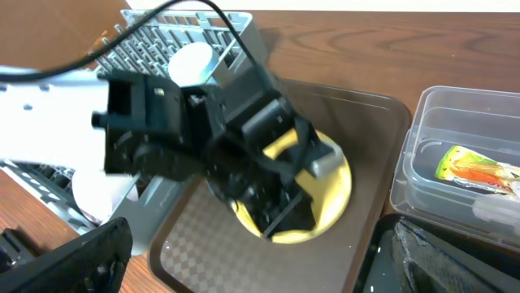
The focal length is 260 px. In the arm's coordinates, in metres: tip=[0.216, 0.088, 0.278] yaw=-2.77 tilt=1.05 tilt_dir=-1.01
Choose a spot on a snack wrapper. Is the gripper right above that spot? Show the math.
Snack wrapper: pixel (466, 168)
Where the gripper would land: below the image
Gap right in the image ≈ 0.186 m
Gap up in the image ≈ 0.135 m
Image right, in the arm's axes = (cos(yaw), sin(yaw)) = (cos(-2.77), sin(-2.77)) = (-0.932, -0.363)
Image up, in the arm's axes = (-sin(yaw), cos(yaw)) = (0.363, -0.932)
Move = gap right · image right + gap up · image up = 0.186 · (-0.932, -0.363) + 0.135 · (0.363, -0.932) = (-0.124, -0.193) m
Goal = tip + move = (0.216, 0.088) + (-0.124, -0.193) = (0.092, -0.105) m
Distance to move = √((-0.124)² + (-0.193)²) = 0.229 m
Lined up (within 0.02 m)? 0.229 ≥ 0.02, so no
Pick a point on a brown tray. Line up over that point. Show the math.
Brown tray: pixel (208, 257)
Where the gripper would land: below the image
Gap right in the image ≈ -0.173 m
Gap up in the image ≈ 0.055 m
Image right, in the arm's axes = (cos(yaw), sin(yaw)) = (cos(-2.77), sin(-2.77)) = (-0.932, -0.363)
Image up, in the arm's axes = (-sin(yaw), cos(yaw)) = (0.363, -0.932)
Move = gap right · image right + gap up · image up = -0.173 · (-0.932, -0.363) + 0.055 · (0.363, -0.932) = (0.181, 0.012) m
Goal = tip + move = (0.216, 0.088) + (0.181, 0.012) = (0.397, 0.100) m
Distance to move = √(0.181² + 0.012²) = 0.181 m
Already lined up (within 0.02 m)? 0.181 ≥ 0.02, so no
